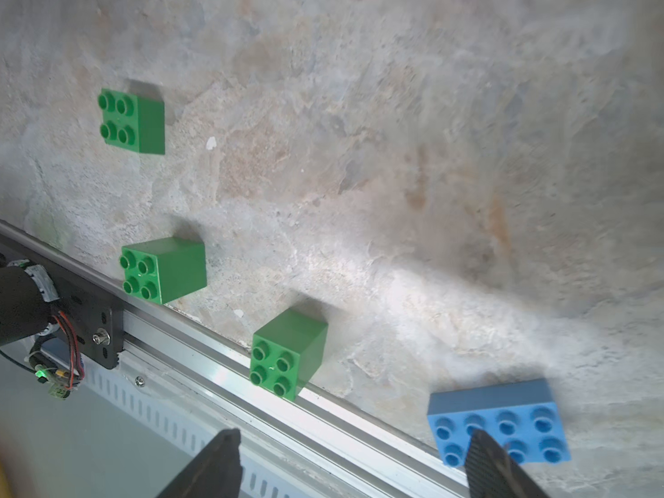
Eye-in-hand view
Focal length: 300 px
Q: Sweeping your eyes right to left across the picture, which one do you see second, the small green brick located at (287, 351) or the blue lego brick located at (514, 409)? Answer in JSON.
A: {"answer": "the small green brick"}
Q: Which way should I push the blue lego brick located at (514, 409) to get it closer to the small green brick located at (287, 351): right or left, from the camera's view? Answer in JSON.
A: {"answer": "left"}
